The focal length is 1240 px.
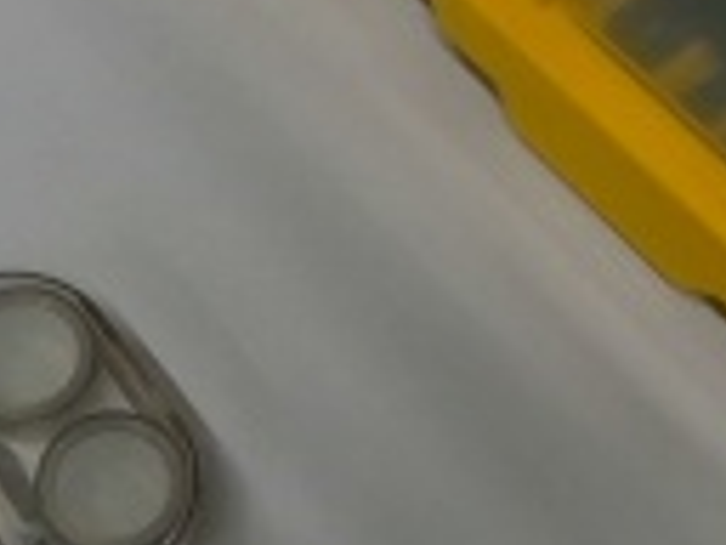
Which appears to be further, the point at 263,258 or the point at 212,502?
the point at 263,258

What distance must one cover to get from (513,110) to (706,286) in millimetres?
55

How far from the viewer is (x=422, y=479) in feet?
0.771

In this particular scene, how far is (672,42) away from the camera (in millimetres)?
241

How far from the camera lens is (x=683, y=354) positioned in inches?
10.07

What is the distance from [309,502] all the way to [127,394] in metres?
0.041

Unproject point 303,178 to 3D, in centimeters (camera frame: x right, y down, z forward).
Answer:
(-1.3, -1.9, 26.2)

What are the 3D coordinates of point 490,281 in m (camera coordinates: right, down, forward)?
(0.026, 0.002, 0.258)

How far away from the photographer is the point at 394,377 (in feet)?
0.801

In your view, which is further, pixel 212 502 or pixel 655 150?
pixel 655 150

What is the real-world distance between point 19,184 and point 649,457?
13.8 centimetres

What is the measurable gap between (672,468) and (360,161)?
3.54 inches

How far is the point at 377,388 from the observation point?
243 millimetres

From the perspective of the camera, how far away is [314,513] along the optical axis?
22.9cm

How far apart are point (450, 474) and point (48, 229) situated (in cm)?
9.4

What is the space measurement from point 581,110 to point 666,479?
0.245 ft

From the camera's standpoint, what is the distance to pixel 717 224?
0.242m

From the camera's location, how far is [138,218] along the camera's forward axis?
0.253 m

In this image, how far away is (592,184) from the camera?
0.262 meters

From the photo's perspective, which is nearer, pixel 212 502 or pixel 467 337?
pixel 212 502

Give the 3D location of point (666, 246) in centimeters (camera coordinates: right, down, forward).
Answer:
(6.1, -0.5, 25.5)
